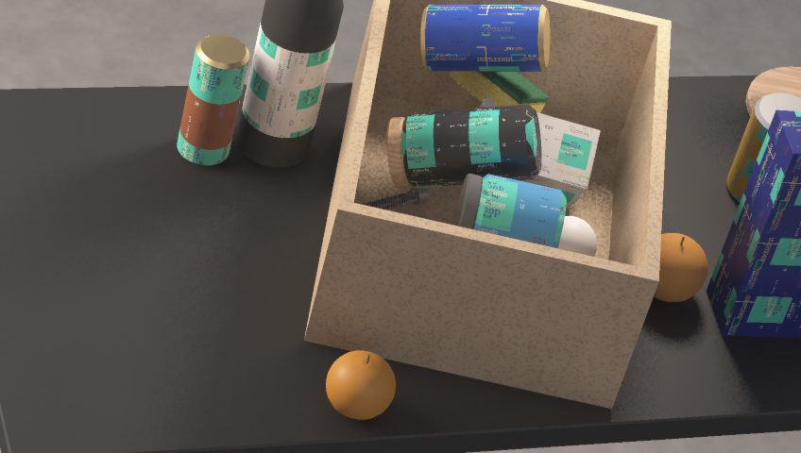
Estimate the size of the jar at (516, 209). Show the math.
True span ≈ 10.0 cm
Edge pixels: (460, 197), (563, 220)
Span in the image = sqrt((563 - 460)^2 + (220 - 197)^2) = 106 px
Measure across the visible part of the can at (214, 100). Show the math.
True span ≈ 5.1 cm
Edge pixels: (187, 95), (238, 105)
Span in the image = sqrt((238 - 187)^2 + (105 - 95)^2) = 52 px
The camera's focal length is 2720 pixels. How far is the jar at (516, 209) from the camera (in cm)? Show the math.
Distance from the camera = focal length * true span / span in the image = 2720 * 10.0 / 106 = 256.6 cm
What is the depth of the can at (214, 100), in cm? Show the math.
Distance from the camera = focal length * true span / span in the image = 2720 * 5.1 / 52 = 266.8 cm
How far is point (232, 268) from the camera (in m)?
2.623
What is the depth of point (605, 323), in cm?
251.5
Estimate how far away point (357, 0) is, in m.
4.174
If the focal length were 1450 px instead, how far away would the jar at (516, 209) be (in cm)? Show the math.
Distance from the camera = focal length * true span / span in the image = 1450 * 10.0 / 106 = 136.8 cm
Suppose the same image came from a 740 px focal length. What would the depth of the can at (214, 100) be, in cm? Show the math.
Distance from the camera = focal length * true span / span in the image = 740 * 5.1 / 52 = 72.6 cm
